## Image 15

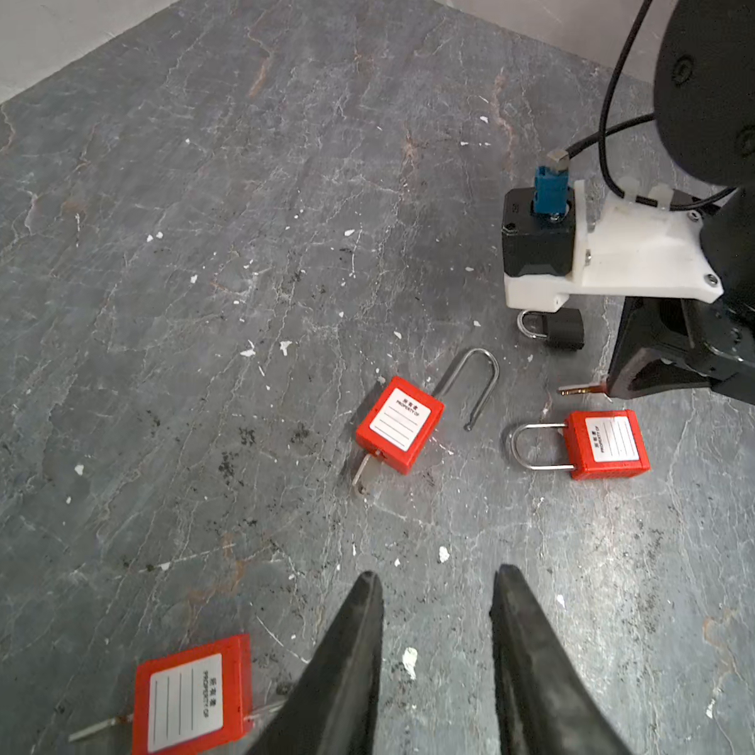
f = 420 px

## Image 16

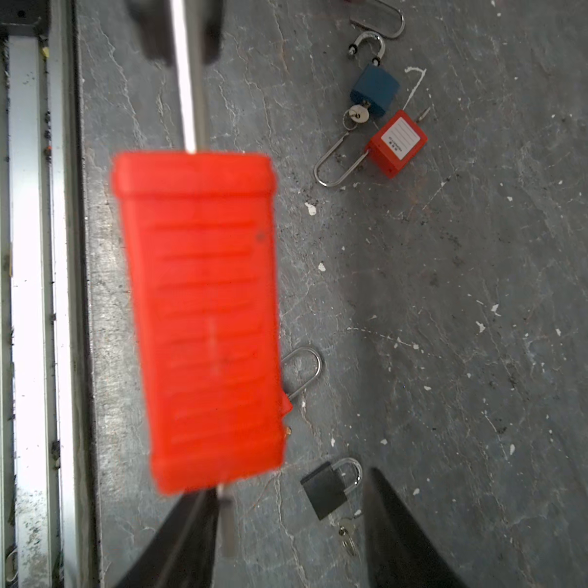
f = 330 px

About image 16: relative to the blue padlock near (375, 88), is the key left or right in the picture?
Left.
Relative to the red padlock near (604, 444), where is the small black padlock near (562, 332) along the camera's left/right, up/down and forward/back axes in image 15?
1.3 centimetres left; 7.0 centimetres up; 4.9 centimetres forward.
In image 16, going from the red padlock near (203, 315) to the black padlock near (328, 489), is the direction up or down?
Down.
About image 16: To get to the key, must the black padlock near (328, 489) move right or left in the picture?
Left.
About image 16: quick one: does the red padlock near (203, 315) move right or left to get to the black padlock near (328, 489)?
Right.
